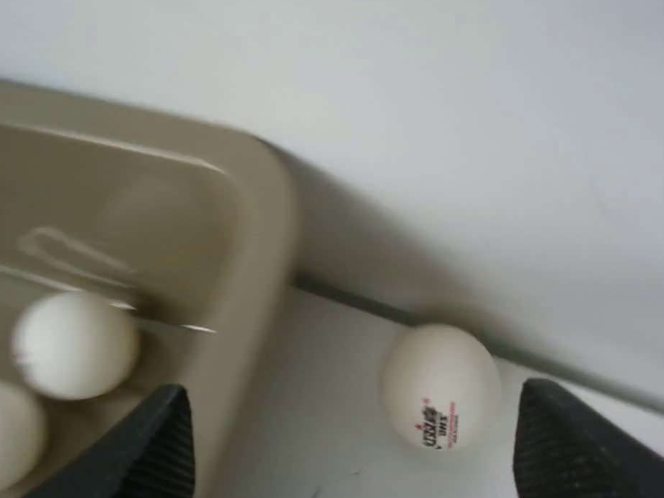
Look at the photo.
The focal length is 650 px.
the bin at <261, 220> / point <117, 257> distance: 100 mm
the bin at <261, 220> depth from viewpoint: 168 mm
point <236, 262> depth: 166 mm
